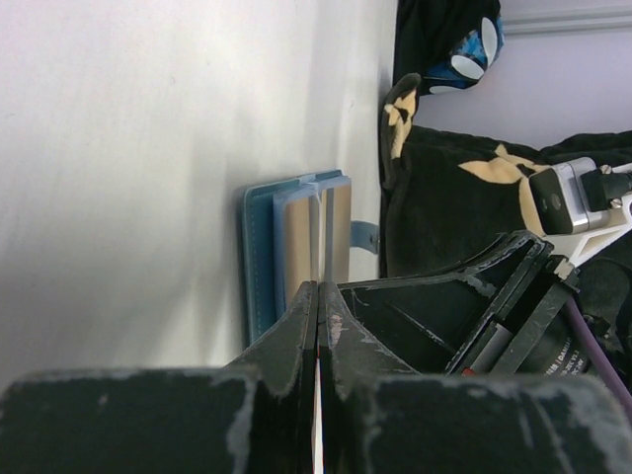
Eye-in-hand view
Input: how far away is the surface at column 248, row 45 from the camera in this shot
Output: 7.1 in.
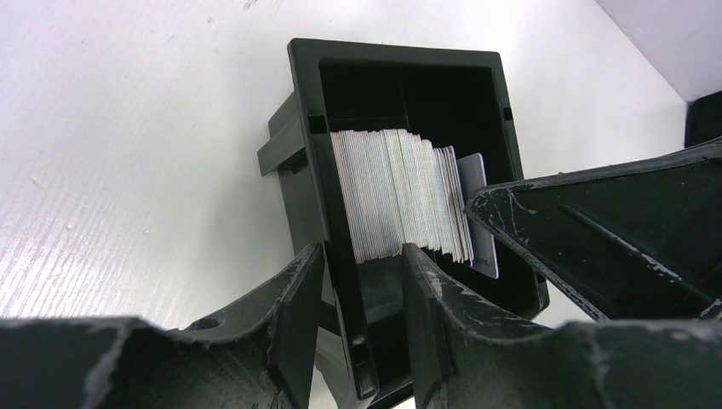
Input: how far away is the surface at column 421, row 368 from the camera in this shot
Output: 3.8 in.
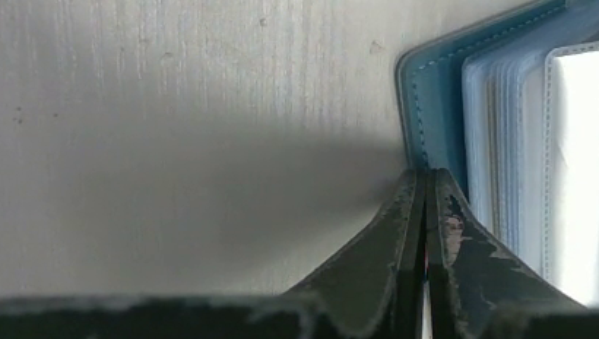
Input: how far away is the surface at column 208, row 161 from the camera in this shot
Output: 4.8 in.
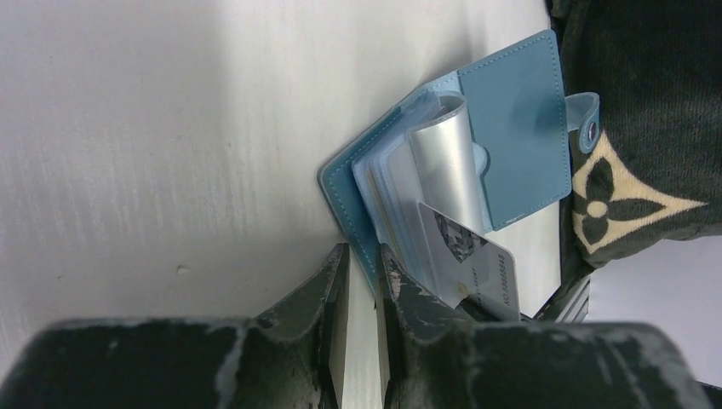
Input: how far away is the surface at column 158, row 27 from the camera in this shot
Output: 3.7 in.
